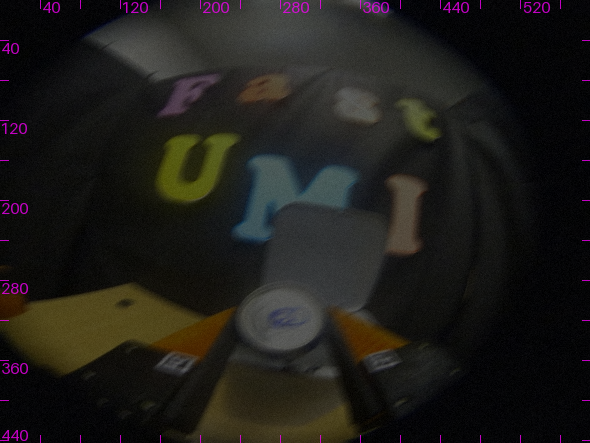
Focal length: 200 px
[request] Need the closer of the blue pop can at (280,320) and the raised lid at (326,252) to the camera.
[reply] the blue pop can
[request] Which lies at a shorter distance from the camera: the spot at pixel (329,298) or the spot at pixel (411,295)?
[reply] the spot at pixel (329,298)
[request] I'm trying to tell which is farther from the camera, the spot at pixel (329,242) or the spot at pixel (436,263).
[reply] the spot at pixel (436,263)
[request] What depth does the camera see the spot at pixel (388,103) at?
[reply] approx. 626 mm
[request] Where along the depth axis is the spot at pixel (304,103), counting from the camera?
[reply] approx. 626 mm
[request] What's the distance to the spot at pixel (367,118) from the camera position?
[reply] approx. 617 mm
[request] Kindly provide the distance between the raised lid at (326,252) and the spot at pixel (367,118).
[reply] approx. 638 mm
